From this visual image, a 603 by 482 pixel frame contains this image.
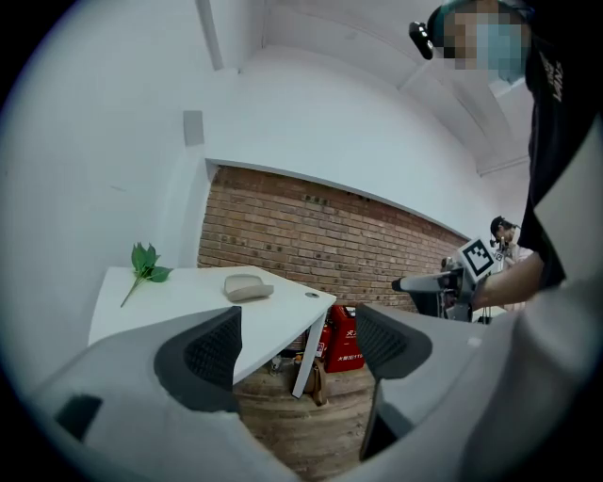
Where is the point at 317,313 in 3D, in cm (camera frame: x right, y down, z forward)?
(5.9, 26.5, 46.8)

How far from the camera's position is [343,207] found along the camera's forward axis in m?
1.086

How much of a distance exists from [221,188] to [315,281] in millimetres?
982

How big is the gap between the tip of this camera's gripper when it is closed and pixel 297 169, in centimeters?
91.9

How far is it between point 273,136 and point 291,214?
56.3 cm

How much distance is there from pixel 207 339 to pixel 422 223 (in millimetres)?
1795

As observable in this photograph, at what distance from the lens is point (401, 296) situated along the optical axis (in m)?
1.186

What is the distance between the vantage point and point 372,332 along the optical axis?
64 millimetres

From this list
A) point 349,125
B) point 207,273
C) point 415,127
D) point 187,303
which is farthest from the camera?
point 415,127

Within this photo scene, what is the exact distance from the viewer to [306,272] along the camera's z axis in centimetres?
103.1

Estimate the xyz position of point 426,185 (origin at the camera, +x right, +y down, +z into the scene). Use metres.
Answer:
(1.227, -0.518, 1.085)

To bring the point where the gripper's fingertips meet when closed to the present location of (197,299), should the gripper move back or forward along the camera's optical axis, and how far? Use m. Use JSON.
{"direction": "forward", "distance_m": 0.253}

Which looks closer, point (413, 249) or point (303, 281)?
point (303, 281)

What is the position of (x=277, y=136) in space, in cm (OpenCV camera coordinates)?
(-16.4, -70.1, 85.2)

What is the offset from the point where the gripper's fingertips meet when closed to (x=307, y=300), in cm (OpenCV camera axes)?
(1.8, 20.4, 44.7)

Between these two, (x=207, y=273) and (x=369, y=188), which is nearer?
(x=207, y=273)

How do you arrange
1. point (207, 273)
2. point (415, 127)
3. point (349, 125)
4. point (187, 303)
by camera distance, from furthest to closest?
point (415, 127)
point (349, 125)
point (207, 273)
point (187, 303)

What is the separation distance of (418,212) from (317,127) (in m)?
1.131

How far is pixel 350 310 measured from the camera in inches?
38.28

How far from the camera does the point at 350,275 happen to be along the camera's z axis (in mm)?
1089

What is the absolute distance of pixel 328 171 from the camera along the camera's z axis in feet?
2.995

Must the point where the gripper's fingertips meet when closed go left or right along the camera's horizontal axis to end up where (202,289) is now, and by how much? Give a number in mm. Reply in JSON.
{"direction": "left", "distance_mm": 365}

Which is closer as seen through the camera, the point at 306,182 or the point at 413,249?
the point at 306,182

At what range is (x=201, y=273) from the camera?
1.918 feet

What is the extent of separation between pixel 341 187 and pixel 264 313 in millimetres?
933

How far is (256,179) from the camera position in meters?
0.978

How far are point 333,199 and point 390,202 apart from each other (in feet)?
1.601
